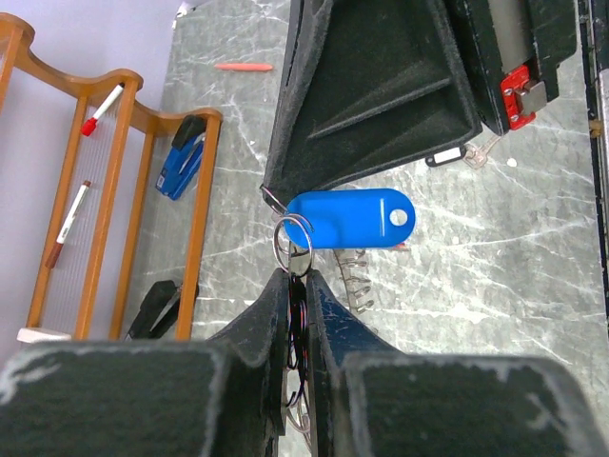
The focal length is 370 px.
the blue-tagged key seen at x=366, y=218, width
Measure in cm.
around 2.1 centimetres

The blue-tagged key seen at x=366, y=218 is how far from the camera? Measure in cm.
around 13.2 centimetres

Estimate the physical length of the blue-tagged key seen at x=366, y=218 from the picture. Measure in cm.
around 3.9 centimetres

